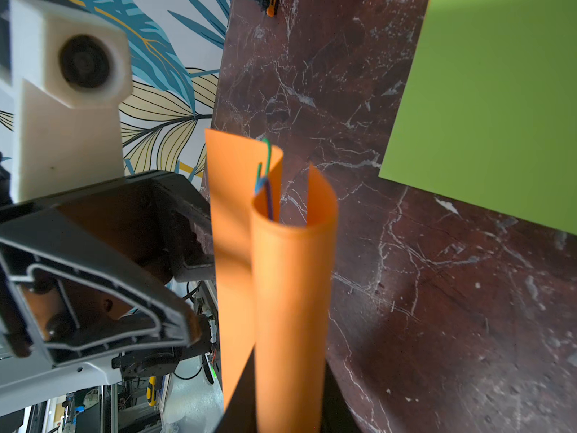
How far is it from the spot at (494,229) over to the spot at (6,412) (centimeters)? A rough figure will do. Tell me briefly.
Around 51 centimetres.

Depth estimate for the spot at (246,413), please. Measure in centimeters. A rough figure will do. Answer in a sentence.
It's about 6 centimetres away.

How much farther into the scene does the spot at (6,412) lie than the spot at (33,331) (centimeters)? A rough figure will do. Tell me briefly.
Around 18 centimetres, I think.

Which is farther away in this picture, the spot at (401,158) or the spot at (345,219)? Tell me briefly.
Looks like the spot at (345,219).

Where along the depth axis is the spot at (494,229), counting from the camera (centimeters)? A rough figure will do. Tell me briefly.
Somewhere near 14 centimetres.

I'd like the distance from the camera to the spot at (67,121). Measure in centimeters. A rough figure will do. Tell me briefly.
About 11 centimetres.

